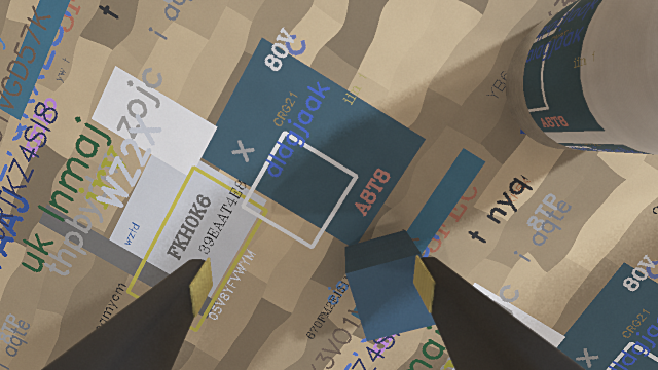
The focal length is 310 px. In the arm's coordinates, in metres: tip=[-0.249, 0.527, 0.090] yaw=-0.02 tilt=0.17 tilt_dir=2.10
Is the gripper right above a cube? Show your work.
Cube: pixel (386, 286)
Spot straight below the gripper: (322, 233)
Gap right in the picture ≈ 0.030 m
Gap up in the picture ≈ -0.012 m
Picture right, in the arm's axes = (cos(yaw), sin(yaw)) = (cos(-0.02), sin(-0.02)) = (1.000, -0.020)
Picture up, in the arm's axes = (-sin(yaw), cos(yaw)) = (0.020, 1.000)
Move = gap right · picture right + gap up · picture up = 0.030 · (1.000, -0.020) + (-0.012) · (0.020, 1.000) = (0.030, -0.013) m
New position = tip + move = (-0.249, 0.527) + (0.030, -0.013) = (-0.219, 0.514) m
Length of the move = √(0.030² + (-0.013)²) = 0.033 m
Lined up (within 0.02 m)? 0.033 ≥ 0.02, so no
